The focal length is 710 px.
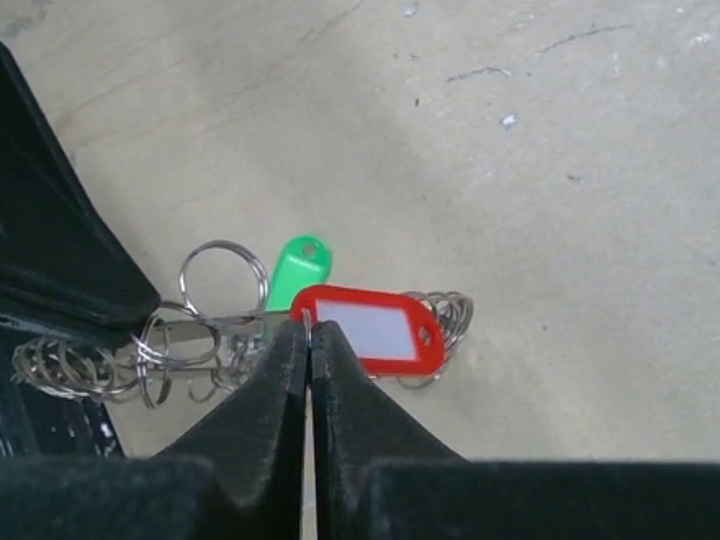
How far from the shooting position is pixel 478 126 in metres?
0.295

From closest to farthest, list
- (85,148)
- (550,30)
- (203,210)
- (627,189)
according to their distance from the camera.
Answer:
(627,189)
(550,30)
(203,210)
(85,148)

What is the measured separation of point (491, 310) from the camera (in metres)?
0.280

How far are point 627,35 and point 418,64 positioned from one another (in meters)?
0.084

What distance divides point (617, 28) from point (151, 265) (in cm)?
23.2

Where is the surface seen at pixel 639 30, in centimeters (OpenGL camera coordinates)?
(10.7, 9.2, -27.8)

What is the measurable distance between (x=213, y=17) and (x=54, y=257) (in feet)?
0.793

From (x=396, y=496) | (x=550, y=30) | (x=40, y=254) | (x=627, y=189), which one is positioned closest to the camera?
(x=396, y=496)

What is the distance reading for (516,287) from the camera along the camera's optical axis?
0.279 metres

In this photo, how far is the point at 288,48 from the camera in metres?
0.336

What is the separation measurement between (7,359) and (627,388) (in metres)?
0.299

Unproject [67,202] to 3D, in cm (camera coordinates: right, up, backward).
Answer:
(-6.9, 1.6, -16.3)

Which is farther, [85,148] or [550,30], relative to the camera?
[85,148]

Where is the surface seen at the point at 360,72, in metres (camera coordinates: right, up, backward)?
(0.000, 0.089, -0.319)

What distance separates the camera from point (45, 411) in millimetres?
348

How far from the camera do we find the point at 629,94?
10.83 inches

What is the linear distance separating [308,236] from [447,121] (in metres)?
0.077

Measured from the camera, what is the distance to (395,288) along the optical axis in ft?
0.971

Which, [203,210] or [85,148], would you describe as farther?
[85,148]

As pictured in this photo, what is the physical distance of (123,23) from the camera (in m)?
0.378

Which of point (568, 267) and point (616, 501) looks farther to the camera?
point (568, 267)

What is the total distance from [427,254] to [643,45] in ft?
0.376

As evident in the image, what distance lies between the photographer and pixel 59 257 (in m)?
0.151
